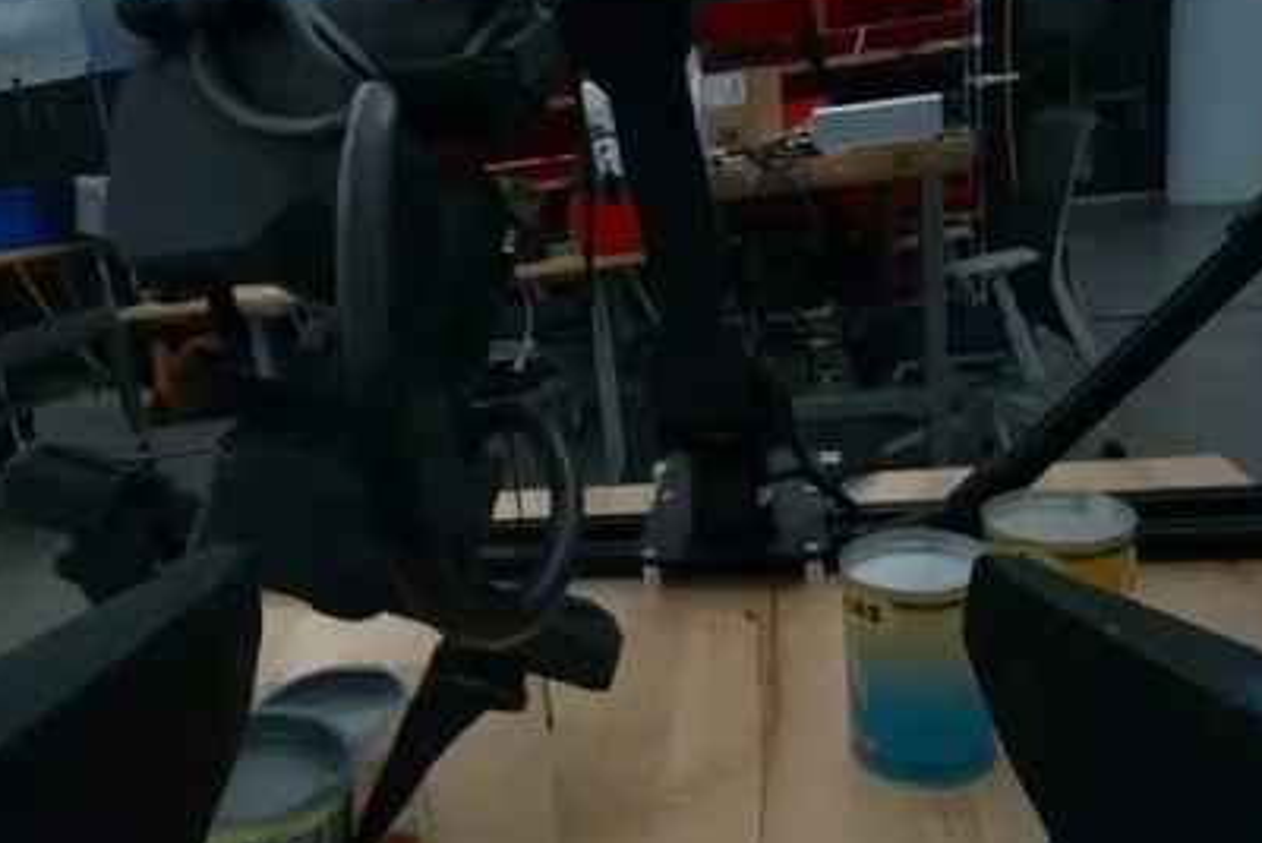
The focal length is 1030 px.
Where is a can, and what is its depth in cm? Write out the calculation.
Location: (922, 730)
Opposite edges: (910, 530), (923, 786)
Apparent span = √((923 - 910)² + (786 - 530)²) = 256 px
True span ≈ 11.5 cm
Distance from the camera = focal length × true span / apparent span = 1030 × 11.5 / 256 = 46.3 cm
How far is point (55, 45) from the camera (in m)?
4.927
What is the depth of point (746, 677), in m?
0.575
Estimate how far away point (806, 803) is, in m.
0.465
